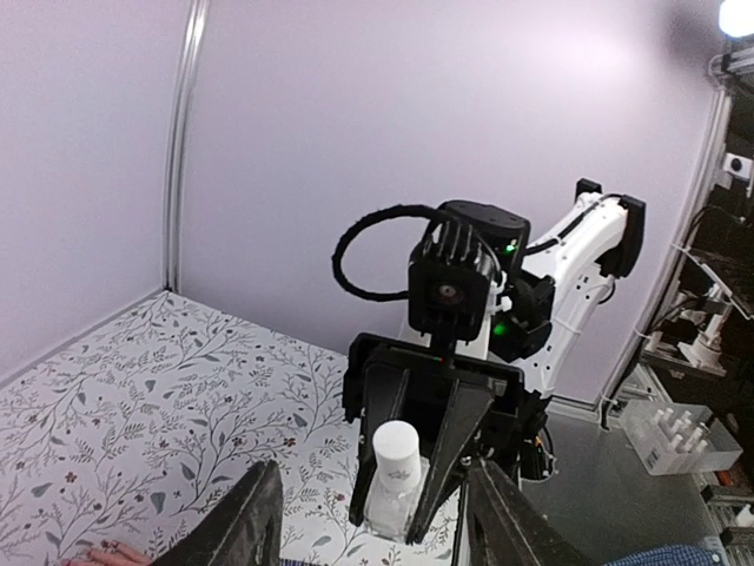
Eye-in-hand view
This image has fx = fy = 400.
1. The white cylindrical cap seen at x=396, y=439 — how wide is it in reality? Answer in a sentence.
Edge to edge, the white cylindrical cap seen at x=396, y=439 spans 1.5 centimetres.
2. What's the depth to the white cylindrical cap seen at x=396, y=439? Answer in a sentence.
Relative to the camera, the white cylindrical cap seen at x=396, y=439 sits at a depth of 13.2 centimetres.
